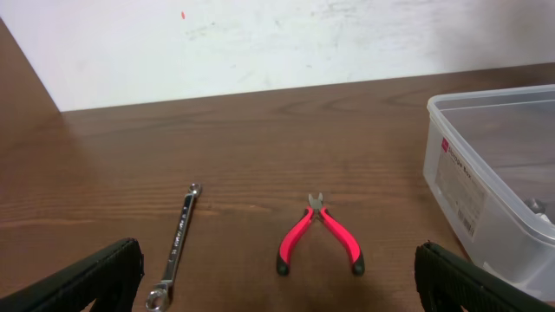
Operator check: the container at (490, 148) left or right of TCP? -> Right.
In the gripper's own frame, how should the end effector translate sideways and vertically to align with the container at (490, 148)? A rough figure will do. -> Right: 25 centimetres, down: 7 centimetres.
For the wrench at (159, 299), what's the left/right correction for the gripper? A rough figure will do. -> Left: 11 centimetres.
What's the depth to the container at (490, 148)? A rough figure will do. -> 34 centimetres.
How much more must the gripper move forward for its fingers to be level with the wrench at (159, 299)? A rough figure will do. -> 10 centimetres.
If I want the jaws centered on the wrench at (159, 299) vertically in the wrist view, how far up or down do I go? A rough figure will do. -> Down: 15 centimetres.
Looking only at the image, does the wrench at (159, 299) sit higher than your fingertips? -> No.
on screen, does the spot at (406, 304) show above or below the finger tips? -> Below.
